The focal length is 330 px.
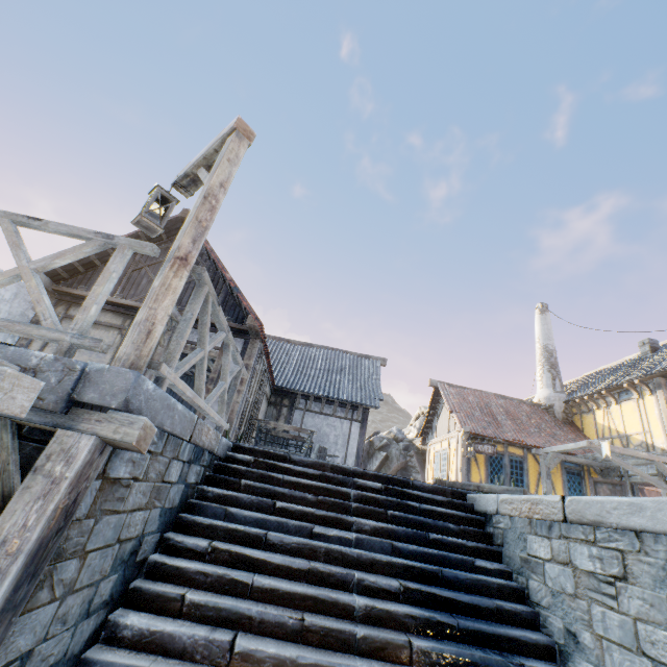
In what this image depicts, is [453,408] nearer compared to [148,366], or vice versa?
[148,366]

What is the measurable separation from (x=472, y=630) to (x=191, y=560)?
10.5 feet

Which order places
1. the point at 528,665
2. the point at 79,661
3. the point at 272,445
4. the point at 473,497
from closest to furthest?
1. the point at 79,661
2. the point at 528,665
3. the point at 473,497
4. the point at 272,445

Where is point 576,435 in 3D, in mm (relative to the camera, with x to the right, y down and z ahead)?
(11356, 4742, 15562)

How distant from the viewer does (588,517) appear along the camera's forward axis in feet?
11.4

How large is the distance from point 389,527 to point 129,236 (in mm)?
9454

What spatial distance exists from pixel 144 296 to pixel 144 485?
7.23 meters

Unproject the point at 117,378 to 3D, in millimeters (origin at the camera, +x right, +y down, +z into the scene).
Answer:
(-1543, 323, 2379)

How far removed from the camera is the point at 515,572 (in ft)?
14.7

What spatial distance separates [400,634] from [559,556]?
2.01 metres

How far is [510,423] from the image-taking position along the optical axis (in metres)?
15.0

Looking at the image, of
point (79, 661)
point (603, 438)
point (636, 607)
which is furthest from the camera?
point (603, 438)

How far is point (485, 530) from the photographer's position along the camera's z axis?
16.9 feet

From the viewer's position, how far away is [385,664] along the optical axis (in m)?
3.16

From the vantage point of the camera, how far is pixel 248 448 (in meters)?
6.02

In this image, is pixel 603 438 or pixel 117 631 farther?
pixel 603 438

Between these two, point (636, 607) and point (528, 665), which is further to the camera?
point (528, 665)

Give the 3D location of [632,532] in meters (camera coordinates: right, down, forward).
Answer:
(2.75, 1.83, 3.07)

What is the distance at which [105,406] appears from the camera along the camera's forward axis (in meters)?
2.33

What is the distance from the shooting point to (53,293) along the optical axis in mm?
8969

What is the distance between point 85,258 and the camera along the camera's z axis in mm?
8930

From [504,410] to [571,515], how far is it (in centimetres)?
1395

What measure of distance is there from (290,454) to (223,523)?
1.90 meters
